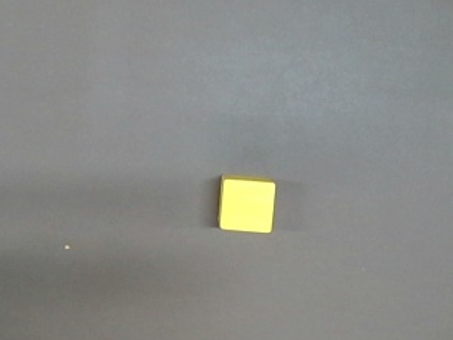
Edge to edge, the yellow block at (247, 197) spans 5.2 centimeters.
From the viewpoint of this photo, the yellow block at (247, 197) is 54.1 centimeters away.
